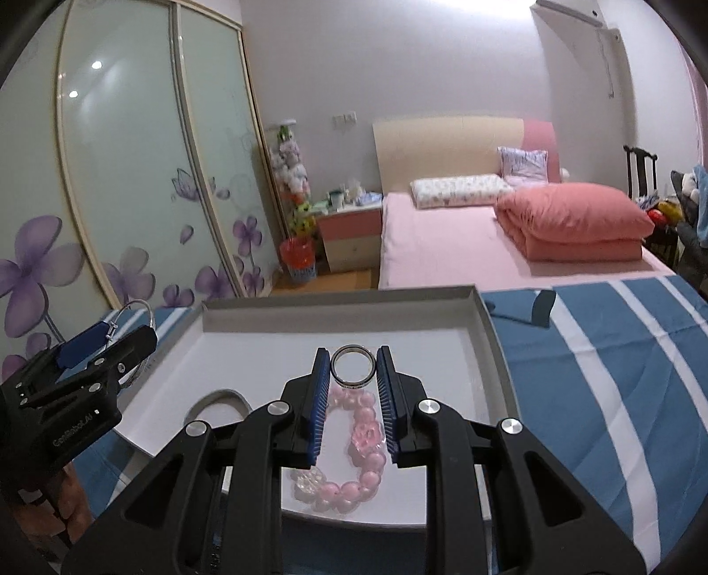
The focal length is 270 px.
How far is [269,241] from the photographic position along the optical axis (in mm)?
2026

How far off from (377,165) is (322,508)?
2095mm

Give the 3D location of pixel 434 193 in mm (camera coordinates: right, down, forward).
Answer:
(485, -565, 1529)

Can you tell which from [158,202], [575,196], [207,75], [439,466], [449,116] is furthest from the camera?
[449,116]

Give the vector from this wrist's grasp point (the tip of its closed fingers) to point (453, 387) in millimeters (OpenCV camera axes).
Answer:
(75, 41, 61)

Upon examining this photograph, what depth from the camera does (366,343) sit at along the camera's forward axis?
25.4 centimetres

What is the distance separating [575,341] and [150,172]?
146.5cm

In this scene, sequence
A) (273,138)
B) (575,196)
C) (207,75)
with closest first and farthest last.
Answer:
(575,196), (207,75), (273,138)

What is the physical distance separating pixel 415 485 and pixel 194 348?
285 mm

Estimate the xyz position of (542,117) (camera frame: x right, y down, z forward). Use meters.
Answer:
(1.495, -1.348, 1.461)

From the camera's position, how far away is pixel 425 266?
1009 millimetres

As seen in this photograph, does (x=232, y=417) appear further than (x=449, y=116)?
No

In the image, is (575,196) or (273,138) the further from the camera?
(273,138)

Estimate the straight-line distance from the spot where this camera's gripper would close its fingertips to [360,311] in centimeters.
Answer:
14.8

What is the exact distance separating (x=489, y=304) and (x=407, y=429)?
0.24 meters

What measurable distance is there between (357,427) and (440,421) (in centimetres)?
11.7

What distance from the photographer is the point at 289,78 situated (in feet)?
5.32

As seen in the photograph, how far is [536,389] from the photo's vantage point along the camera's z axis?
0.548 feet

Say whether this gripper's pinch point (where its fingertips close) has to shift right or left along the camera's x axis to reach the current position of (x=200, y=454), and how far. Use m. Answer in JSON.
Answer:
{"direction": "left", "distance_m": 0.040}

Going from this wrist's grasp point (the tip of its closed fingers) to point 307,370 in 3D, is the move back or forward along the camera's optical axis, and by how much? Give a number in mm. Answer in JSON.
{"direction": "forward", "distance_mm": 106}

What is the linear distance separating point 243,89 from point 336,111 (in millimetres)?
777

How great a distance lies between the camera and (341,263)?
1.99 m

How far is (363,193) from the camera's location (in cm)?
191.8

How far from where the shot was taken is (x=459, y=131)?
5.352ft

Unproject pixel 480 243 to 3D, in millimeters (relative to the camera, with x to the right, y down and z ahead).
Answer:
(544, -186, 1082)

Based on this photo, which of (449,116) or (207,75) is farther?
(449,116)

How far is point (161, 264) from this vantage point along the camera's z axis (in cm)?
100.7
